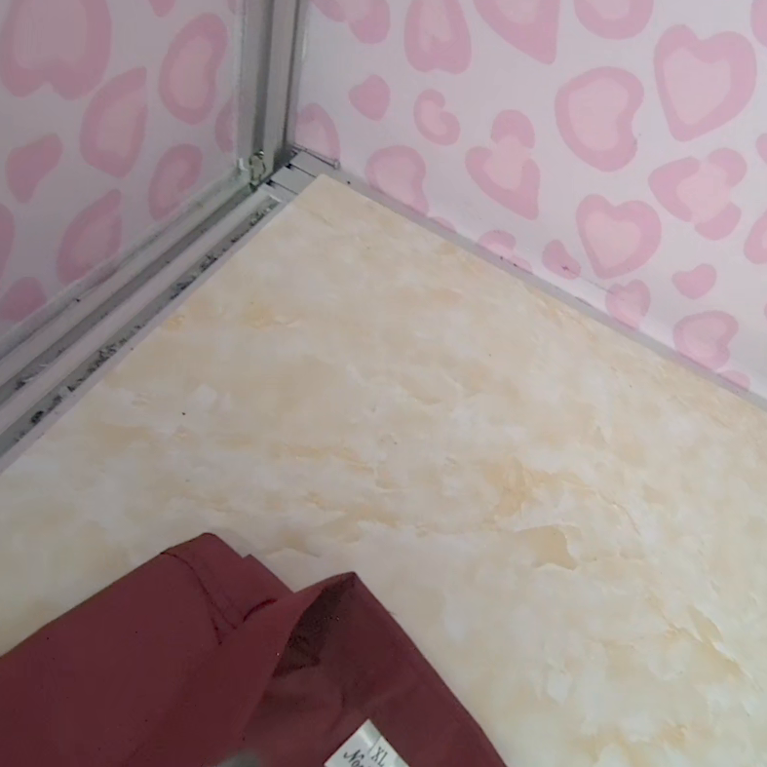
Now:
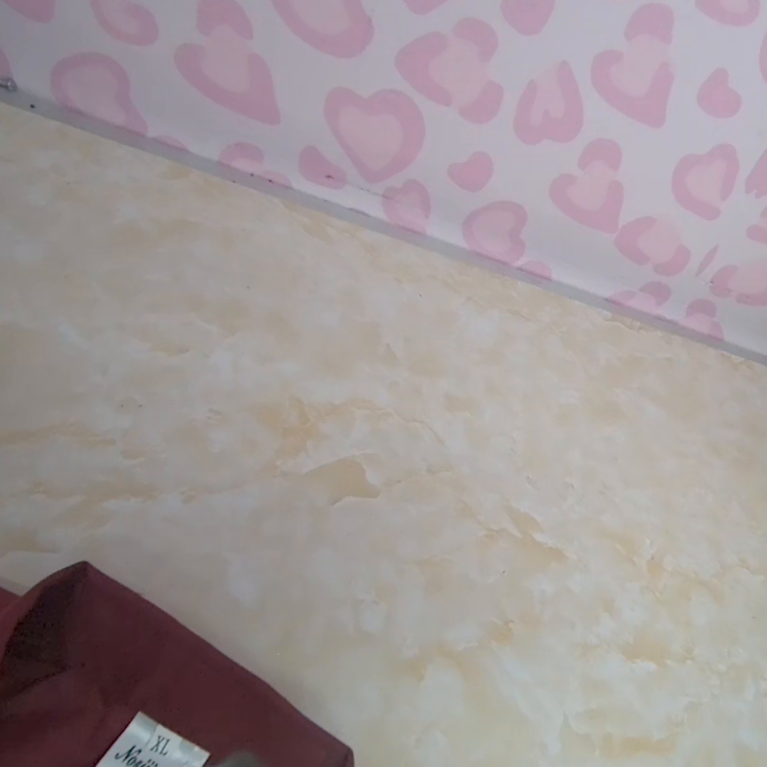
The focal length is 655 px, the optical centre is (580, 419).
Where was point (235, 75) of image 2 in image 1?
[511, 175]
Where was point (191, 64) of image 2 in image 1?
[478, 163]
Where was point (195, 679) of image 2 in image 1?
[419, 703]
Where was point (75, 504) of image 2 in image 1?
[337, 518]
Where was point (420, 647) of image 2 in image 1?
[597, 728]
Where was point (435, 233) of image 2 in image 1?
[647, 330]
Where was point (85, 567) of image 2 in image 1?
[353, 577]
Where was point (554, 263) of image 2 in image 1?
[754, 376]
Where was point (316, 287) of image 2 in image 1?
[544, 364]
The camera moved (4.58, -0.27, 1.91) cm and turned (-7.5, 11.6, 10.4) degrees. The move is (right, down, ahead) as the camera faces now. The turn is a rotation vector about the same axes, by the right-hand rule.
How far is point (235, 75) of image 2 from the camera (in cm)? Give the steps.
Match in image 1: (511, 175)
Lens distortion: small, but non-square pixels can throw off triangulation
Depth by eye ~ 46.8 cm
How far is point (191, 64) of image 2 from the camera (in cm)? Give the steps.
Match in image 1: (478, 163)
Lens distortion: small, but non-square pixels can throw off triangulation
Depth by eye ~ 46.0 cm
